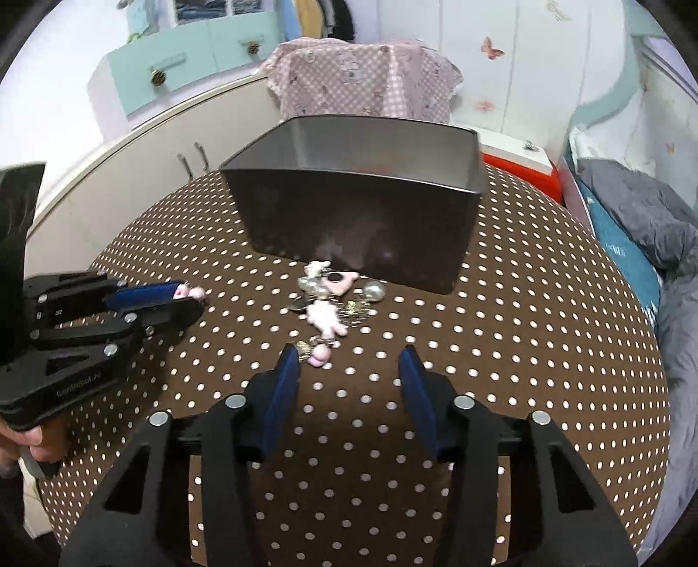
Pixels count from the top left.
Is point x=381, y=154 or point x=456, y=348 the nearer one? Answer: point x=456, y=348
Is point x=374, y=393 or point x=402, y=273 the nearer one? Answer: point x=374, y=393
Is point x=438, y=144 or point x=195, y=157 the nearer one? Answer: point x=438, y=144
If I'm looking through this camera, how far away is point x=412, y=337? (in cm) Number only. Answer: 13.4
